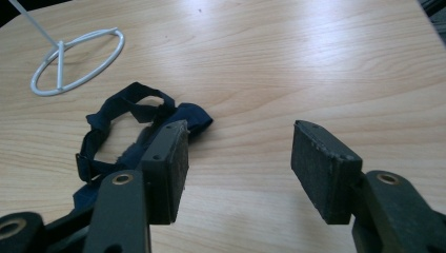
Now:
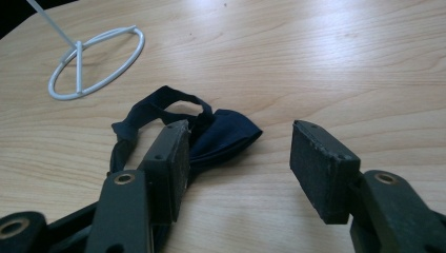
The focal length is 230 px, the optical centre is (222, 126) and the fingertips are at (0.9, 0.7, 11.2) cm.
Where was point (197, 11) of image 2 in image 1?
[174, 15]
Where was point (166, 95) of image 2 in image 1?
[137, 90]
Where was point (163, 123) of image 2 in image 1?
[133, 116]
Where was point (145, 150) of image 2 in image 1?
[116, 139]
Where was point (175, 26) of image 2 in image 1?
[153, 29]
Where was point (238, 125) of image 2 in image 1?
[194, 115]
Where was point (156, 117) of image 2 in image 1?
[127, 110]
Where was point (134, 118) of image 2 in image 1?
[106, 110]
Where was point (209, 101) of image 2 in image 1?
[176, 96]
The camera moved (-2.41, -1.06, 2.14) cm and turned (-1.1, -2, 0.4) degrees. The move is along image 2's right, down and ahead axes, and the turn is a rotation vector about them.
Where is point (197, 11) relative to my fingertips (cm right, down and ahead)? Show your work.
Match in image 1: (174, 15)
Lens distortion: small
With the camera's turn undone = (174, 15) rotated by (1.1, 2, -0.4) degrees = (181, 11)
Parallax in x = 181 - 197 = -16 px
Pixels from centre = 181 - 222 = -41 px
Depth = (focal length · move right - pixels from centre · move ahead) / parallax = (230 · (-2.41) - (-41) · 2.14) / (-16) = (-554.3 - (-87.74)) / (-16) = -466.56 / (-16) = 29.2 cm
Right of the camera ≈ -3.2 cm
Down from the camera ≈ -14.8 cm
Offset = (right, down, depth) - fingertips = (-3.2, -14.8, 29.2) - (0.9, 0.7, 11.2) = (-4.1, -15.5, 18.0) cm
Would the fingertips close on that exact spot? no
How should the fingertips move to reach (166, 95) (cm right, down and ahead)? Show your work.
Match in image 1: (137, 90)
Lens distortion: small
With the camera's turn undone = (137, 90) rotated by (1.1, 2, -0.4) degrees = (146, 86)
Parallax in x = 146 - 166 = -20 px
Pixels from centre = 146 - 222 = -76 px
Depth = (focal length · move right - pixels from centre · move ahead) / parallax = (230 · (-2.41) - (-76) · 2.14) / (-20) = (-554.3 - (-162.64)) / (-20) = -391.66 / (-20) = 19.6 cm
Right of the camera = (x - centre x) · depth / focal length = (166 - 222) · 19.6 / 230 = -4.8 cm
Down from the camera = (y - centre y) · depth / focal length = (95 - 126) · 19.6 / 230 = -2.6 cm
Offset = (right, down, depth) - fingertips = (-4.8, -2.6, 19.6) - (0.9, 0.7, 11.2) = (-5.7, -3.3, 8.4) cm
Would the fingertips close on that exact spot? no
